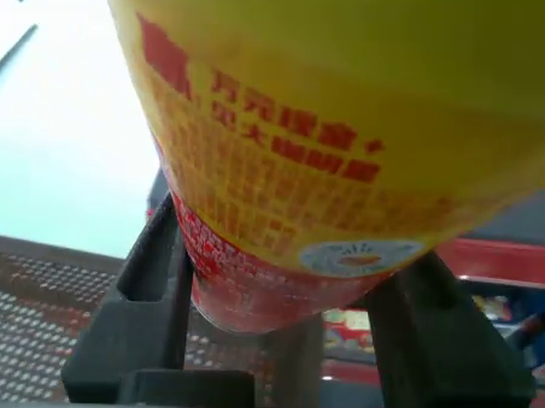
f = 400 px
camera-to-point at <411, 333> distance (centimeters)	7.6
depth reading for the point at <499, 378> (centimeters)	6.8
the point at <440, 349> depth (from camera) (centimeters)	7.2
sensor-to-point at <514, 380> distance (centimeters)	6.8
